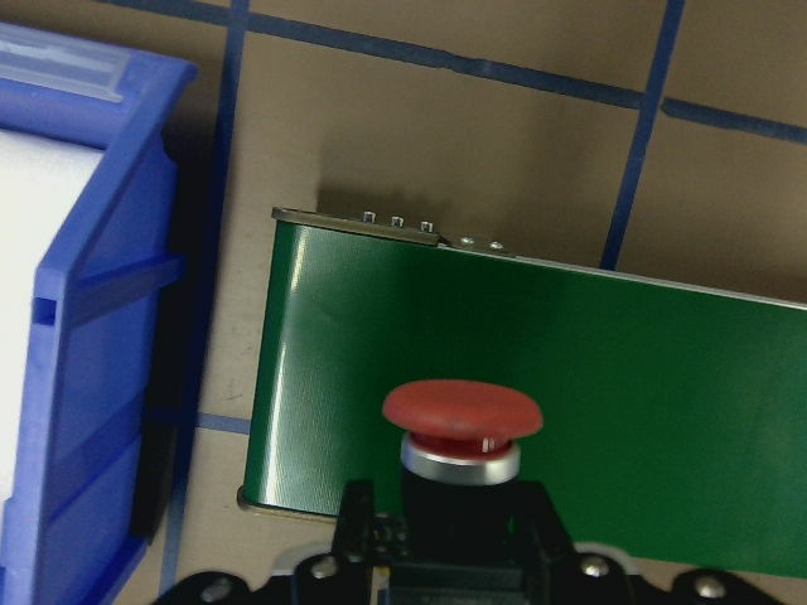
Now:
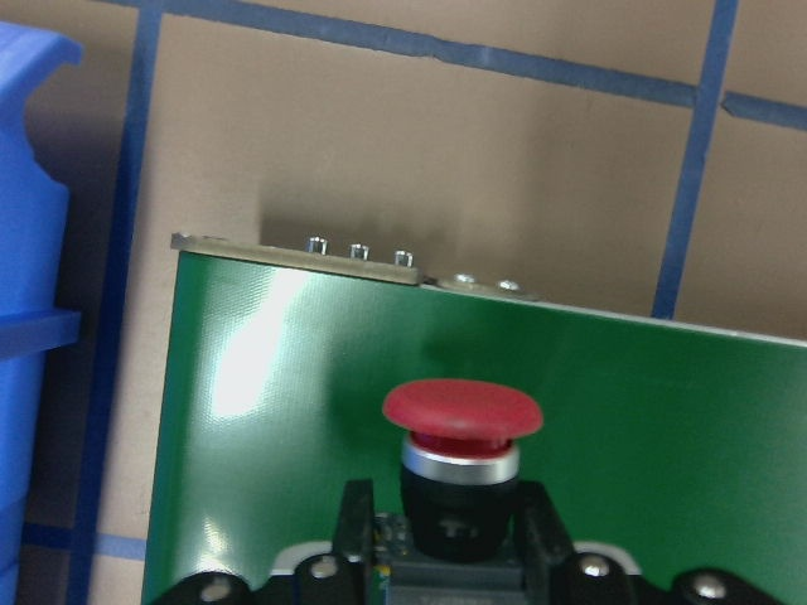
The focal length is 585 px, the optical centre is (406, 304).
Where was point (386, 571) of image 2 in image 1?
moved
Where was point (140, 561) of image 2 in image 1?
[230, 433]
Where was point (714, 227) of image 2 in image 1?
[650, 200]
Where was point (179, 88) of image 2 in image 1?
[257, 89]
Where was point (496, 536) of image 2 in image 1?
moved
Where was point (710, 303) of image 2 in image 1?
[644, 255]
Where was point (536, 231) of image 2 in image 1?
[520, 200]
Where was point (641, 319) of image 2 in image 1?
[583, 270]
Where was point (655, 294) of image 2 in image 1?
[604, 248]
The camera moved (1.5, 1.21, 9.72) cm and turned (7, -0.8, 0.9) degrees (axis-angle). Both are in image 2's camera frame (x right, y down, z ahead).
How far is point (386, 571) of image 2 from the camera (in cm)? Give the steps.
Same point in image 1: it moved, so can't triangulate
Depth ≈ 13.0 cm
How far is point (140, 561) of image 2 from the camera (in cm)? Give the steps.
Same point in image 1: (230, 433)
Lens distortion: small
Without the rotation = (230, 433) rotated by (-7, 0.8, -0.9) degrees = (235, 513)
Disparity in x = 235 − 140 = 95 px
Pixels from centre = 235 − 406 = -171 px
Depth = (focal length × move right − pixels from centre × move ahead) / disparity = (585 × 1.5 − (-171) × 9.72) / 95 = (877.5 − (-1662.12)) / 95 = 2539.62 / 95 = 26.7 cm
